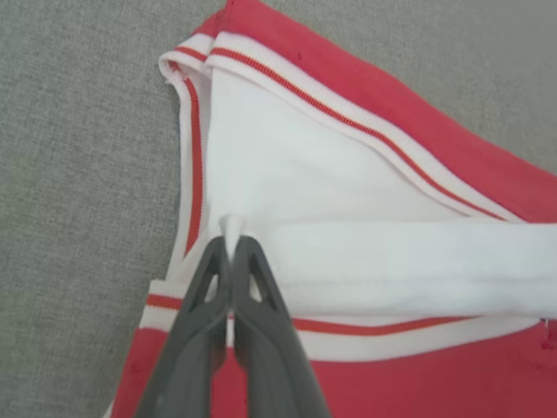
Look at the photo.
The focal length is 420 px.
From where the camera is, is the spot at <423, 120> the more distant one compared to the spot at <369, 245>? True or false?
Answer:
True.
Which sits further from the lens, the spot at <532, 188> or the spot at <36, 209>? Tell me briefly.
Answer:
Farther: the spot at <532, 188>
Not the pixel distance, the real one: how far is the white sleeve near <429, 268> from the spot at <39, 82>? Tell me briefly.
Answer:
About 14.4cm, straight-line.
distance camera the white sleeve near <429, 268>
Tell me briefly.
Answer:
I'd estimate 14.0cm.
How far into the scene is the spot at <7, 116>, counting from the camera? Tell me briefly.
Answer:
Its depth is about 12.2cm.
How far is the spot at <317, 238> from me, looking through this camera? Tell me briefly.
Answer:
Close to 13.2cm.
